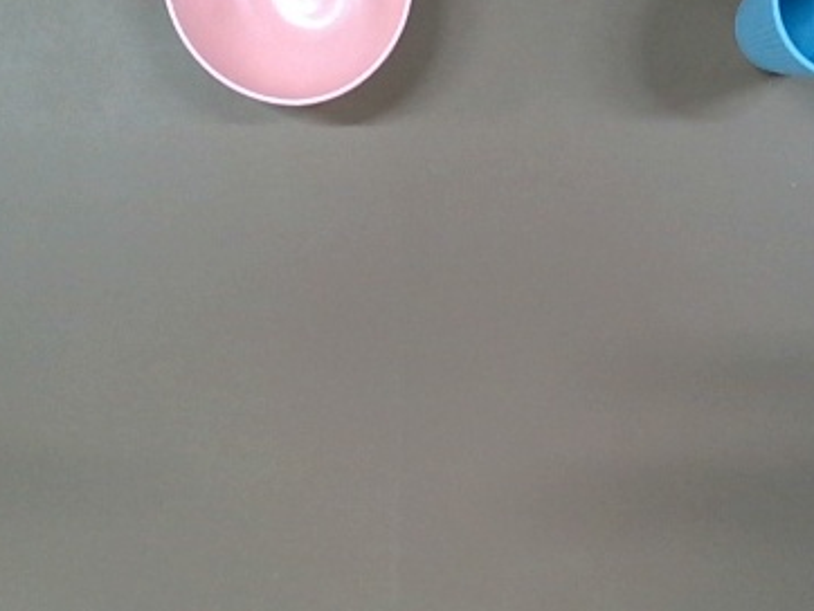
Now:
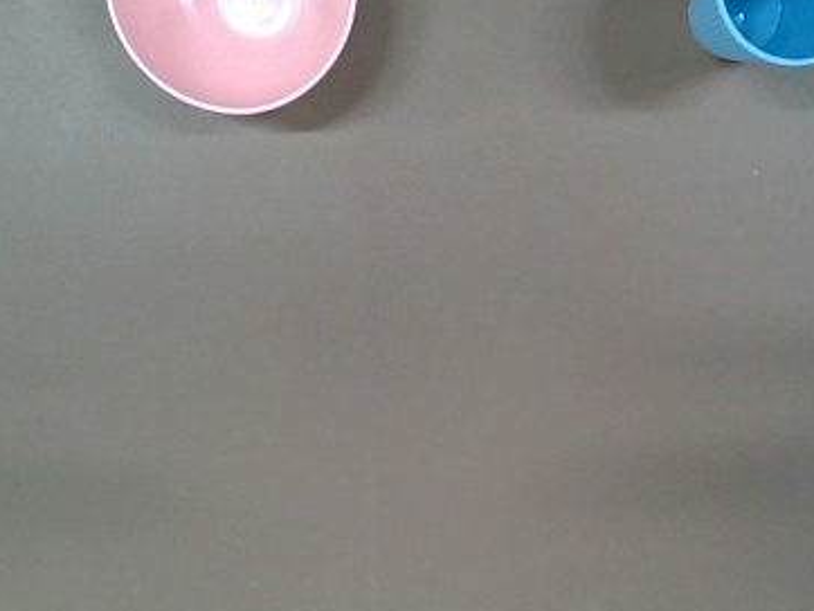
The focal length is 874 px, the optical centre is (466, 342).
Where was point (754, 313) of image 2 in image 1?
[786, 324]
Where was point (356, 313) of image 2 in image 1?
[391, 308]
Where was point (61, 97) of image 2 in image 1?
[108, 80]
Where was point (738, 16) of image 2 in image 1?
[791, 30]
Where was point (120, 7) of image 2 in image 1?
out of view
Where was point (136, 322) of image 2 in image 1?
[170, 307]
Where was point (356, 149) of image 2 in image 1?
[399, 144]
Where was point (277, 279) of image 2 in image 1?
[314, 271]
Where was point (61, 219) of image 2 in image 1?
[102, 201]
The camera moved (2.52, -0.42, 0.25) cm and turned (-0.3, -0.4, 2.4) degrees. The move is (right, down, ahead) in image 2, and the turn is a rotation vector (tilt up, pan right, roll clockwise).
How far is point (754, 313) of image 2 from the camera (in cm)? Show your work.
Match in image 1: (786, 324)
Lens distortion: small
Corrected for the turn = (786, 324) rotated by (0.3, 0.4, -2.4) degrees = (792, 306)
Disparity in x = 792 − 754 = 38 px
Pixels from centre = 792 − 466 = 326 px
Depth = (focal length × move right − pixels from centre × move ahead) / disparity = (874 × 2.52 − 326 × 0.25) / 38 = (2202.48 − 81.5) / 38 = 2120.98 / 38 = 55.8 cm
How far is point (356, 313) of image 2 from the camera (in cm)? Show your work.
Match in image 1: (391, 308)
Lens distortion: small
Corrected for the turn = (391, 308) rotated by (0.3, 0.4, -2.4) degrees = (396, 306)
Disparity in x = 396 − 356 = 40 px
Pixels from centre = 396 − 466 = -70 px
Depth = (focal length × move right − pixels from centre × move ahead) / disparity = (874 × 2.52 − (-70) × 0.25) / 40 = (2202.48 − (-17.5)) / 40 = 2219.98 / 40 = 55.5 cm
